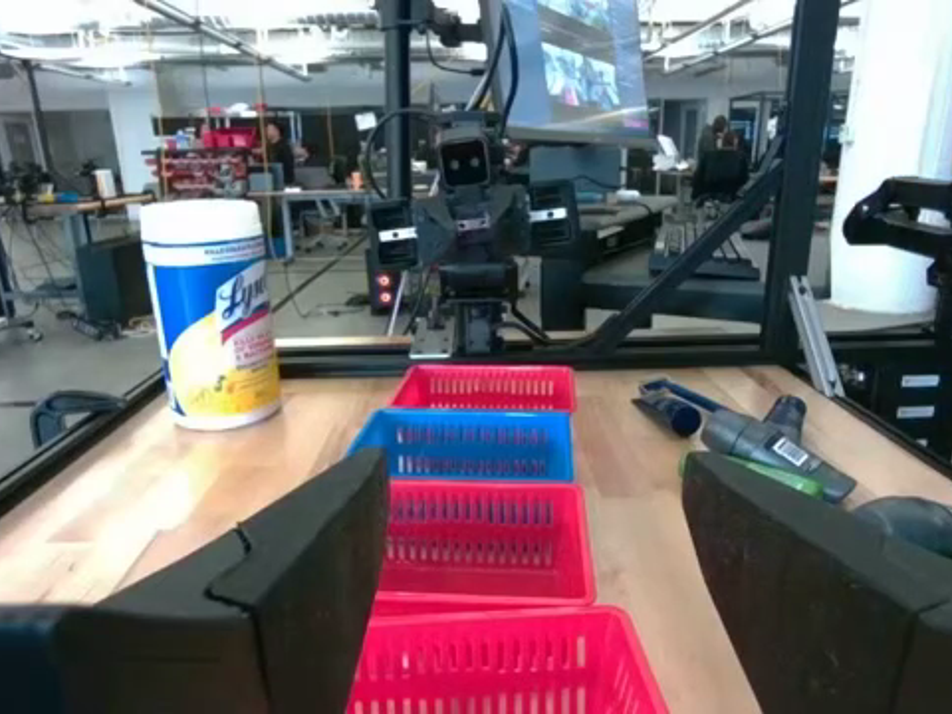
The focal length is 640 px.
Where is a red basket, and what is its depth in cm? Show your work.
Location: (441, 385)
Edges: (401, 386), (574, 389)
Span in the image = sqrt((574 - 401)^2 + (389 - 386)^2) = 173 px
Physical span ≈ 13.4 cm
Depth = focal length * physical span / span in the image = 640 * 13.4 / 173 = 49.6 cm
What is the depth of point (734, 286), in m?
0.779
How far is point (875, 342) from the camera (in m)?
0.687
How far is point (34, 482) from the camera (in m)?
0.510
